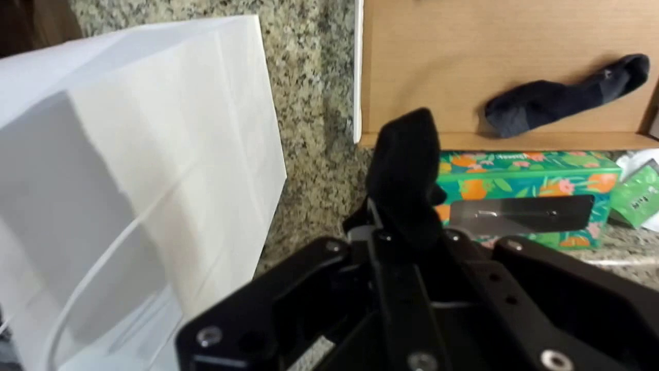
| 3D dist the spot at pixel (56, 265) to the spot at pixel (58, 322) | 5.1 cm |
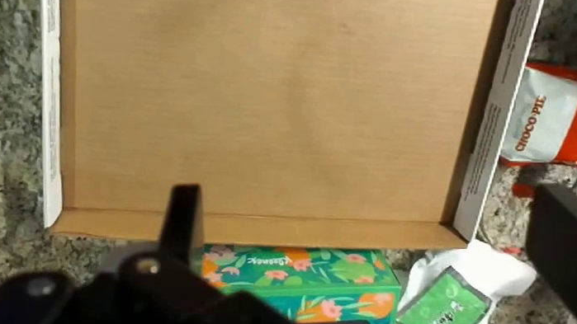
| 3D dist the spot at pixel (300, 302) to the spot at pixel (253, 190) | 11.4 cm |
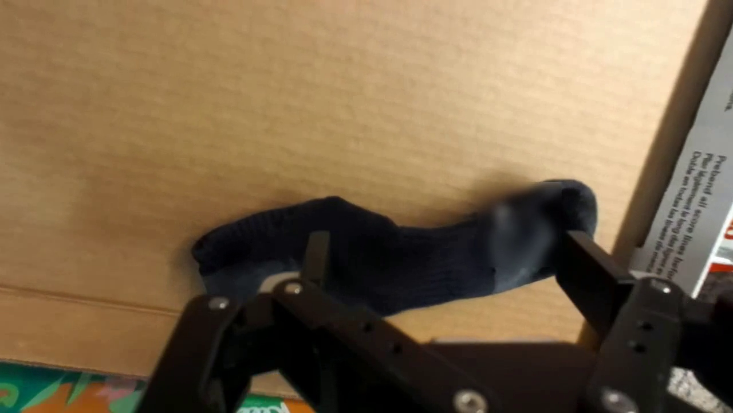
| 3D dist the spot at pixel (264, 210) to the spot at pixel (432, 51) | 11.0 cm |
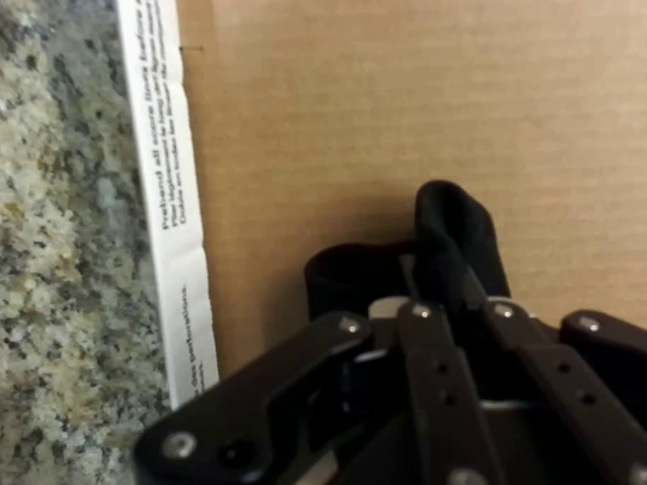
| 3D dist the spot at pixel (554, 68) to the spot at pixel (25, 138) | 19.6 cm |
